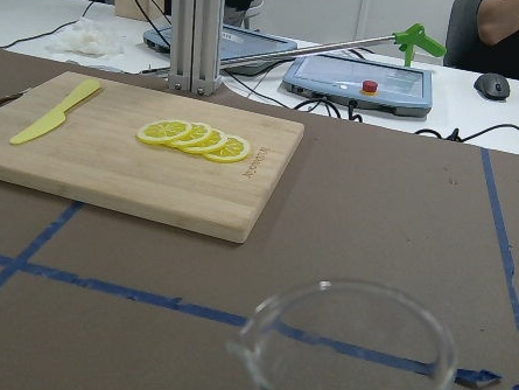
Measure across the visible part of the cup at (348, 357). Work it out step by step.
True size ≈ 15.2 cm
Edge pixels: (242, 357), (455, 357)
Apparent size = 455 − 242 = 213 px
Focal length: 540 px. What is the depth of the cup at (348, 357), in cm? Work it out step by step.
Depth = focal length × true size / apparent size = 540 × 15.2 / 213 = 38.5 cm
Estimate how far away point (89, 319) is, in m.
0.380
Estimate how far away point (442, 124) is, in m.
1.028
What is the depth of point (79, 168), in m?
0.516
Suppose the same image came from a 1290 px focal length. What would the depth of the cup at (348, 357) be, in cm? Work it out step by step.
Depth = focal length × true size / apparent size = 1290 × 15.2 / 213 = 92.1 cm
